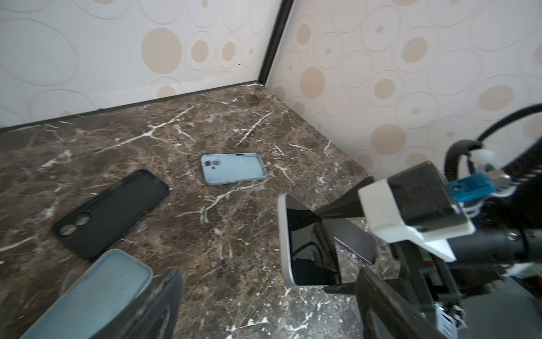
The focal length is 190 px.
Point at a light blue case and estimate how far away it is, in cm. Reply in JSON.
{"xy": [234, 169], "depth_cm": 45.1}
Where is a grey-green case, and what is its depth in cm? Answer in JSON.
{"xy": [96, 293], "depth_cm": 24.5}
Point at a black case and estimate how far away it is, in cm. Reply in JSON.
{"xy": [111, 212], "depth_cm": 30.5}
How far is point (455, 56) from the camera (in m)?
0.49
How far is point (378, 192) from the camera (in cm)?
12.4
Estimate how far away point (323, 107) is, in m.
0.74
